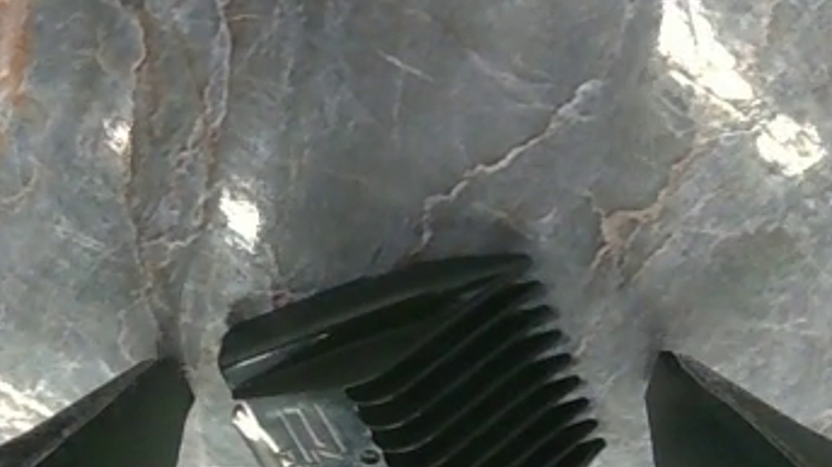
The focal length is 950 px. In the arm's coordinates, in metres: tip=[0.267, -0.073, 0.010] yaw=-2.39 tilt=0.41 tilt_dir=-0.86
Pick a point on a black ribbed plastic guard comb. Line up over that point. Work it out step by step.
Black ribbed plastic guard comb: at (412, 407)
Spot straight below the gripper: (413, 378)
Offset right in the picture ≈ 0.000 m
Offset up in the picture ≈ 0.001 m
Picture right, in the arm's axes = (cos(yaw), sin(yaw)) = (cos(-2.39), sin(-2.39)) = (-0.731, -0.683)
Picture up, in the arm's axes = (-sin(yaw), cos(yaw)) = (0.683, -0.731)
Move = offset right × picture right + offset up × picture up = 0.000 × (-0.731, -0.683) + 0.001 × (0.683, -0.731) = (0.001, -0.001) m
New position = tip + move = (0.267, -0.073) + (0.001, -0.001) = (0.268, -0.074) m
Length of the move = √(0.001² + (-0.001)²) = 0.001 m
Already lined up (within 0.02 m)? 0.001 < 0.02, so yes
